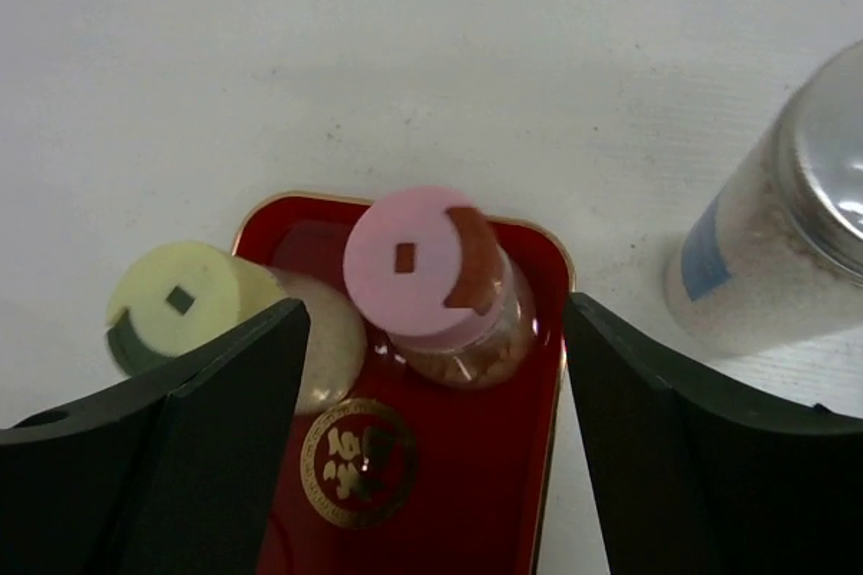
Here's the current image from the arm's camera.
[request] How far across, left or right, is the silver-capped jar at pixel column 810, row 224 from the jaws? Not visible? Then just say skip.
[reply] 83 mm right, approximately.
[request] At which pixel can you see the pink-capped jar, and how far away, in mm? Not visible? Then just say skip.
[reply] column 417, row 265, 167 mm
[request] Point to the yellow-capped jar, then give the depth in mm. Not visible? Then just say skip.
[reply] column 178, row 303, 175 mm
